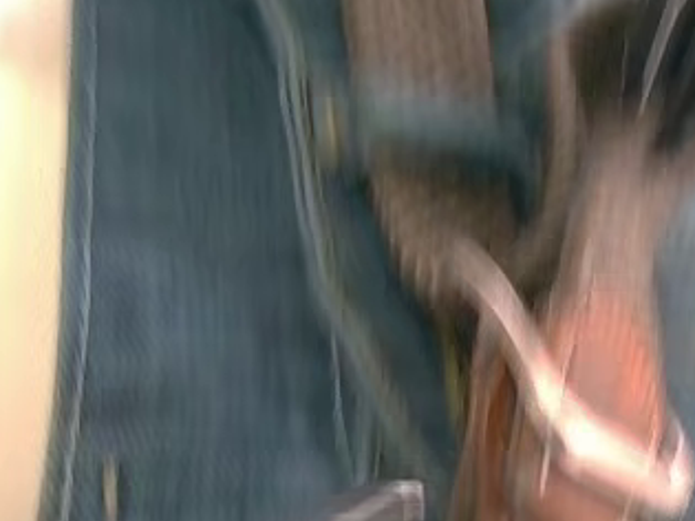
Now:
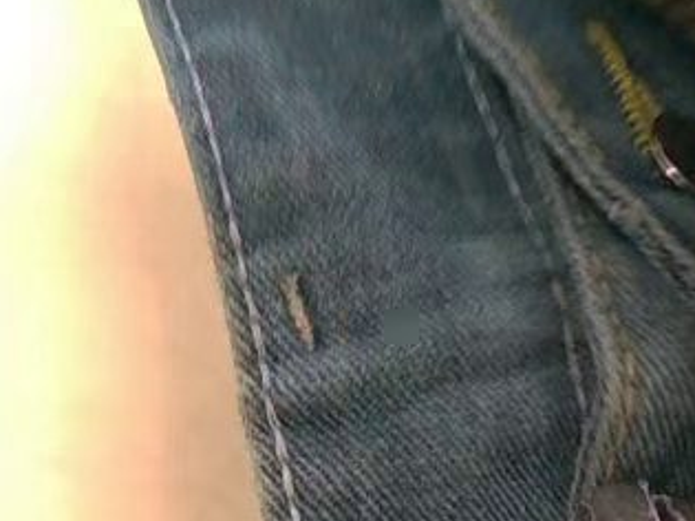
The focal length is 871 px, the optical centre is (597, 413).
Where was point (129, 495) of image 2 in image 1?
out of view
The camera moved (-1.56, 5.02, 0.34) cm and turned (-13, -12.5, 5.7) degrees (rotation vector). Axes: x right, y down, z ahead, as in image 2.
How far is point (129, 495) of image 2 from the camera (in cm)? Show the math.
Match in image 1: out of view, so can't triangulate
Depth ≈ 9.0 cm
